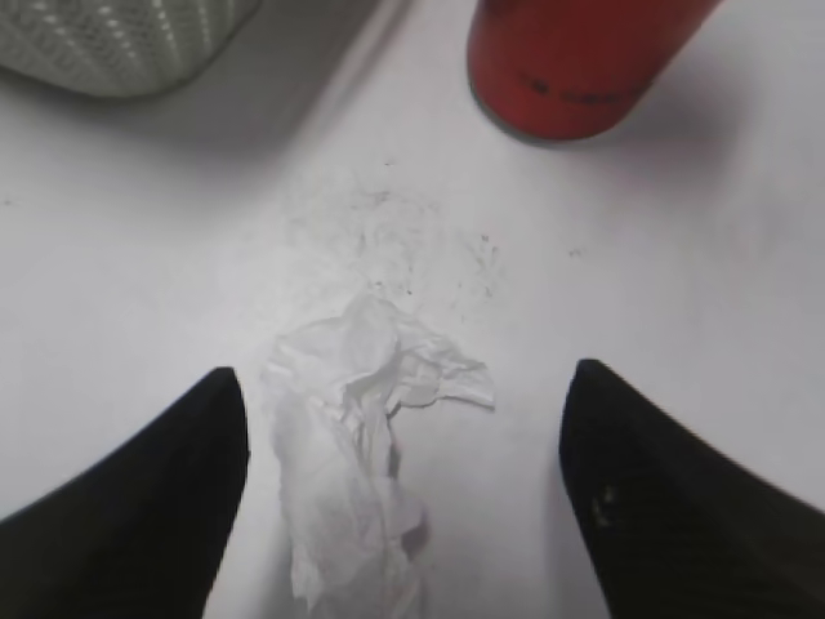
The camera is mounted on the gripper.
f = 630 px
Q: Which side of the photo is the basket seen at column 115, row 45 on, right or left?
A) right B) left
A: B) left
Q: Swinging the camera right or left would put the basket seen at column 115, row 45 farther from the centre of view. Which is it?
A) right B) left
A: A) right
